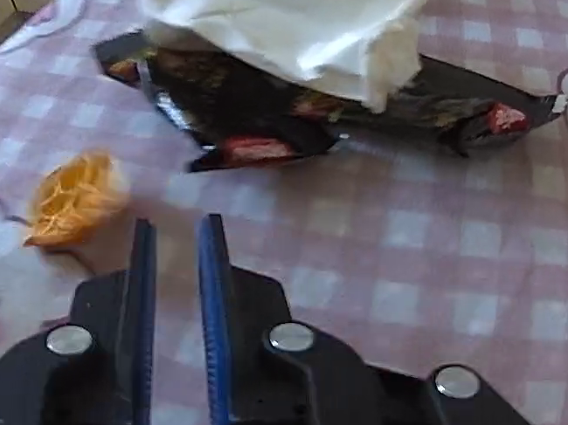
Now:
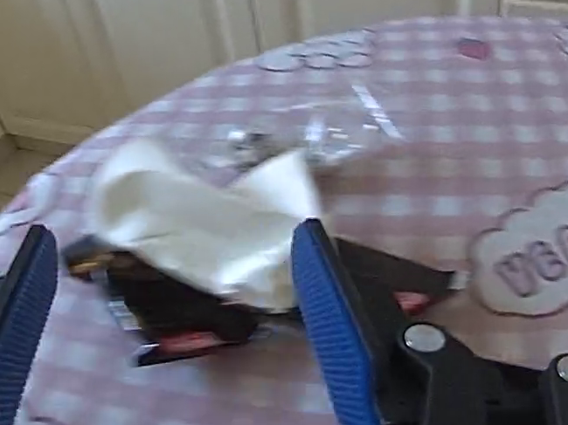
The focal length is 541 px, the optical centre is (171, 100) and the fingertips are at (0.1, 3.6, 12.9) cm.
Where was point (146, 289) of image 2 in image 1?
[195, 94]
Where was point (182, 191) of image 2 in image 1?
out of view
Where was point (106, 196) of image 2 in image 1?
out of view
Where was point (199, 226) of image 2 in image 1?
[275, 1]
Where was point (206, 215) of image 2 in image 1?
out of view
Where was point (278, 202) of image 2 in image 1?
out of view
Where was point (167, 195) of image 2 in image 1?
out of view
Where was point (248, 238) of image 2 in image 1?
[338, 13]
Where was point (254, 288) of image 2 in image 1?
[345, 70]
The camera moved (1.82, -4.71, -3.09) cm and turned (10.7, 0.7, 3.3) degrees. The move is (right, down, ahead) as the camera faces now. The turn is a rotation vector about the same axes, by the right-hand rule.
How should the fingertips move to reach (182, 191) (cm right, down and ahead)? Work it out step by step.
Same point in image 1: out of view, so can't triangulate
Depth by eye ≈ 19.2 cm
Right of the camera = (x - centre x) · depth / focal length = (182 - 171) · 19.2 / 541 = 0.4 cm
Down from the camera = (y - centre y) · depth / focal length = (191 - 100) · 19.2 / 541 = 3.2 cm
Offset = (right, down, depth) - fingertips = (0.4, 3.2, 19.2) - (0.1, 3.6, 12.9) = (0.3, -0.4, 6.3) cm
Between the fingers? no
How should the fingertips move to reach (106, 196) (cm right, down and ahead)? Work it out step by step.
Same point in image 1: out of view, so can't triangulate
Depth by eye ≈ 20.6 cm
Right of the camera = (x - centre x) · depth / focal length = (106 - 171) · 20.6 / 541 = -2.5 cm
Down from the camera = (y - centre y) · depth / focal length = (196 - 100) · 20.6 / 541 = 3.7 cm
Offset = (right, down, depth) - fingertips = (-2.5, 3.7, 20.6) - (0.1, 3.6, 12.9) = (-2.6, 0.1, 7.7) cm
Between the fingers? no
